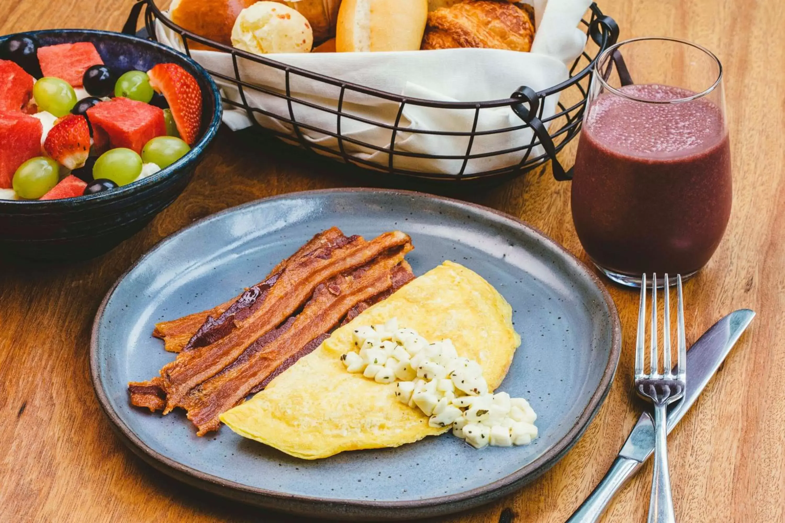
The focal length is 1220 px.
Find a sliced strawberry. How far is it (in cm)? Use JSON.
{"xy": [180, 97], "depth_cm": 63.0}
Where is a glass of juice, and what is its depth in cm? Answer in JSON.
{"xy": [651, 160], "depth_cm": 58.5}
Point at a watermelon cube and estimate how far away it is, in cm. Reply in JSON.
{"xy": [128, 121], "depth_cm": 61.6}
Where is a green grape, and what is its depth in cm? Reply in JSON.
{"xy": [118, 166], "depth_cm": 59.5}
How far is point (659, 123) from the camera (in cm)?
58.8
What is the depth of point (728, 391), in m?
0.575
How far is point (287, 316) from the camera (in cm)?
59.6
